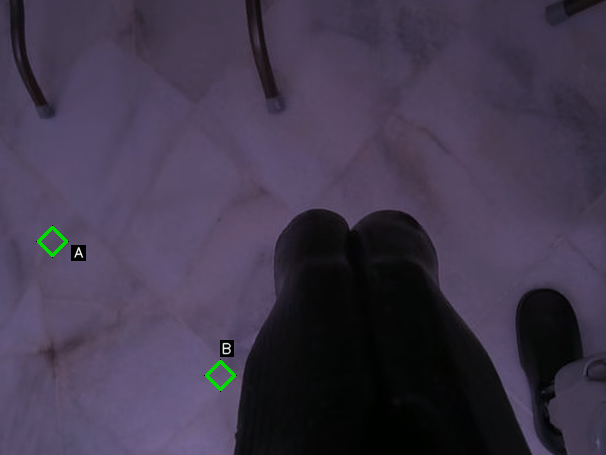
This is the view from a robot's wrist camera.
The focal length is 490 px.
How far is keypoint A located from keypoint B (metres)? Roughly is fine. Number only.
0.40
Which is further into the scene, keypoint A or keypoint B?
keypoint A
